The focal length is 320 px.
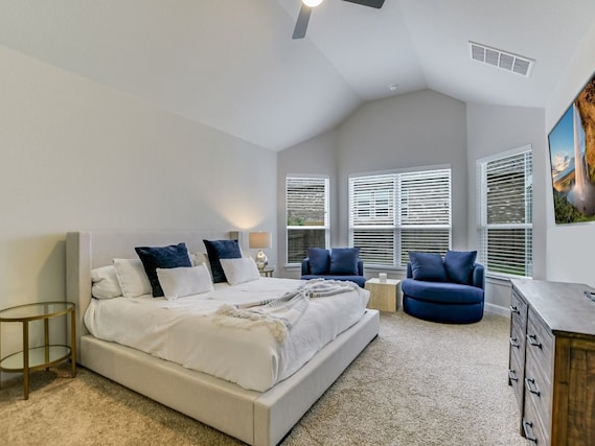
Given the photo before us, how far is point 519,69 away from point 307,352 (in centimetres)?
360

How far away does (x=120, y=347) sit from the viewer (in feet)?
8.36

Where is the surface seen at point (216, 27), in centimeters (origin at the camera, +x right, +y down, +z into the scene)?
(-82, -200, 321)

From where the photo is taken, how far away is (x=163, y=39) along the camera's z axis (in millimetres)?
3073

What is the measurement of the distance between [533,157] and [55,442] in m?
5.49

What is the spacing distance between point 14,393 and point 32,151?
2.01 m

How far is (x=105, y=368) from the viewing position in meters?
2.60

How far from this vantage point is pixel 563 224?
118 inches

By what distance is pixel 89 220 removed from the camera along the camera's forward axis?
3.20 metres

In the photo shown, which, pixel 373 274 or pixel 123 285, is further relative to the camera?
pixel 373 274

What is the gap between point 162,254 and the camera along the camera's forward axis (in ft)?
10.3

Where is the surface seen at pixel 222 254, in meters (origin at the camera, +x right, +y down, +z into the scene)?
(-0.94, 0.39, 3.89)

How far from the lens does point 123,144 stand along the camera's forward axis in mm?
3507

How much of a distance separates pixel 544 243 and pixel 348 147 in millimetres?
3545

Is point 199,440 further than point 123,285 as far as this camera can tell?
No

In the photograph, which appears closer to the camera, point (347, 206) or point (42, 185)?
point (42, 185)

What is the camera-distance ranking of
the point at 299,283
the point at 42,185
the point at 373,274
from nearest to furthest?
the point at 42,185
the point at 299,283
the point at 373,274

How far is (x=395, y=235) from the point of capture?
5923 mm

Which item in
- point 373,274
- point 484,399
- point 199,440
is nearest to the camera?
point 199,440

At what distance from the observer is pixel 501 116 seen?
459 centimetres

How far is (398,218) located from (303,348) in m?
4.27

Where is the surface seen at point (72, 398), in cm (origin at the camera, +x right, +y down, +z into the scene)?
(-170, 133, 235)

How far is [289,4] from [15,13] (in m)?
2.42
